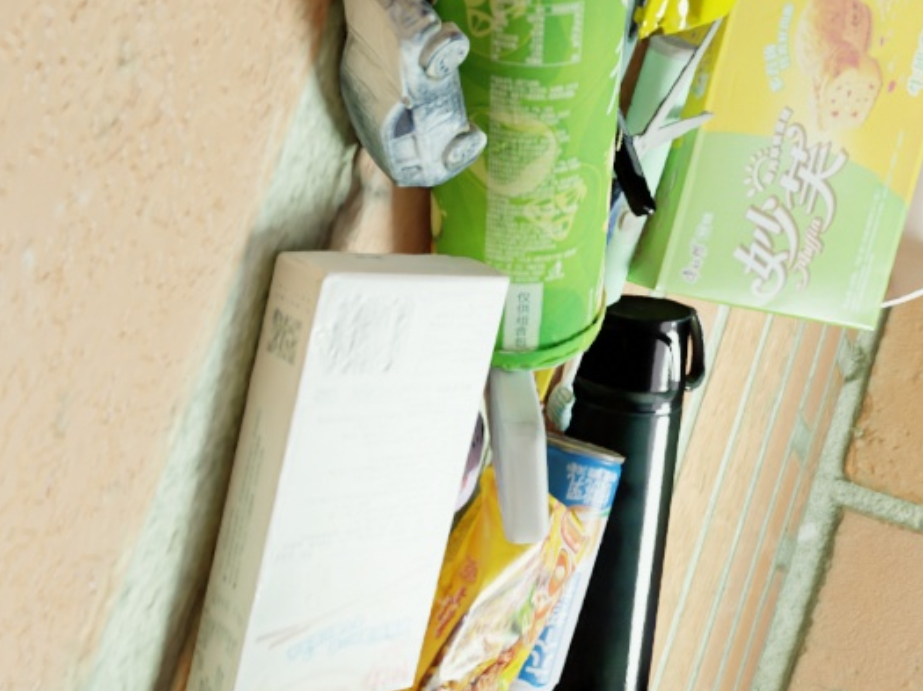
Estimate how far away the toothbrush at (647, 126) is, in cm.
83.0
